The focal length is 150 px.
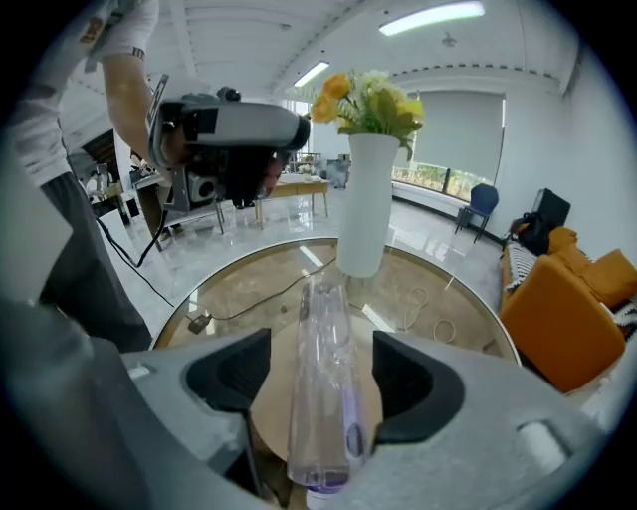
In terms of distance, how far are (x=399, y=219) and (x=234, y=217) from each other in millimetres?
2480

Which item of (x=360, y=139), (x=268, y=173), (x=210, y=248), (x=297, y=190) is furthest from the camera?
(x=297, y=190)

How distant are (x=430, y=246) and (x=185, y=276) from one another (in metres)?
2.38

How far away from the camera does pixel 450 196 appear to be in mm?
2434

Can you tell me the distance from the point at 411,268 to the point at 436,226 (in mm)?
2423

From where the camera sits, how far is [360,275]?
27.7 cm

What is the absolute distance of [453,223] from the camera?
2286 millimetres

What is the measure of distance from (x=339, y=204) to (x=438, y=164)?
7.682 feet

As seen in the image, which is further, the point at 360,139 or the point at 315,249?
the point at 315,249

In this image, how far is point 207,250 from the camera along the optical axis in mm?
1222

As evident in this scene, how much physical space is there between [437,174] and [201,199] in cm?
395.4

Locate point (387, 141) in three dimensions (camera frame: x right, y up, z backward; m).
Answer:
(0.090, 0.150, -0.162)

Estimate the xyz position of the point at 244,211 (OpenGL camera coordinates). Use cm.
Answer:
(-116.1, 66.0, -211.8)

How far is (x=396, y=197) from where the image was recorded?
136.40 inches

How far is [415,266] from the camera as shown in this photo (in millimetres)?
347

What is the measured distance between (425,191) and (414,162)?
29.84 inches

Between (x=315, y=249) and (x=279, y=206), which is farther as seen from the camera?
(x=279, y=206)

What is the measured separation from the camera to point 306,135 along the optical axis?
83 mm

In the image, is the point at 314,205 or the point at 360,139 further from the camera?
the point at 314,205

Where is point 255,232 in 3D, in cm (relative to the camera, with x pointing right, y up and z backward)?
(-70.1, 23.9, -154.4)

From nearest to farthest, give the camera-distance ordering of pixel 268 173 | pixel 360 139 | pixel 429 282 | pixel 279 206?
1. pixel 268 173
2. pixel 360 139
3. pixel 429 282
4. pixel 279 206

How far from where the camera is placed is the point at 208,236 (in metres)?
1.44

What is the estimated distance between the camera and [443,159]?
2.22 meters
